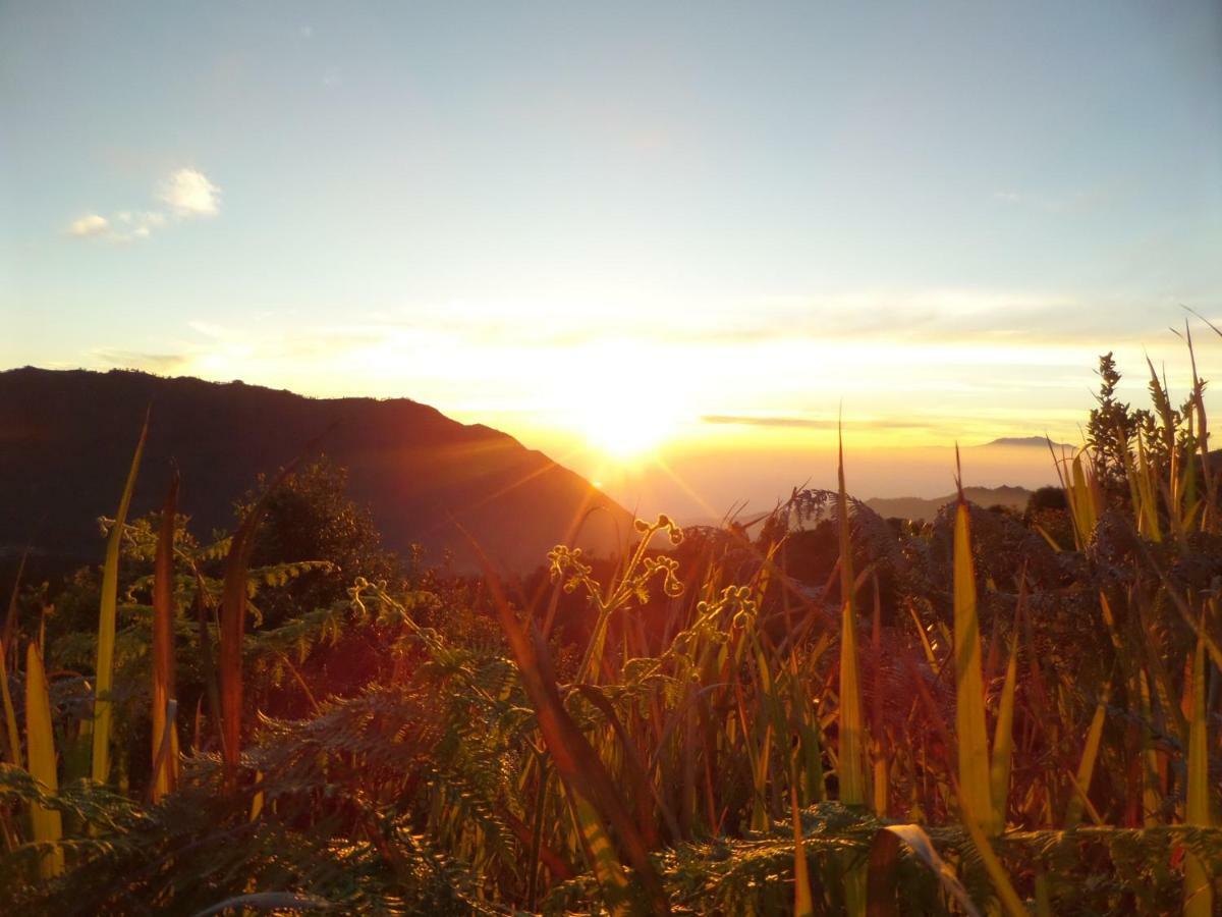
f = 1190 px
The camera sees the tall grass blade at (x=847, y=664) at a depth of 133 centimetres.
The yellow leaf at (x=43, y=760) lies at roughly 140 centimetres from the camera.
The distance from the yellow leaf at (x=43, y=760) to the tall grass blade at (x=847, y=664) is 94 centimetres.
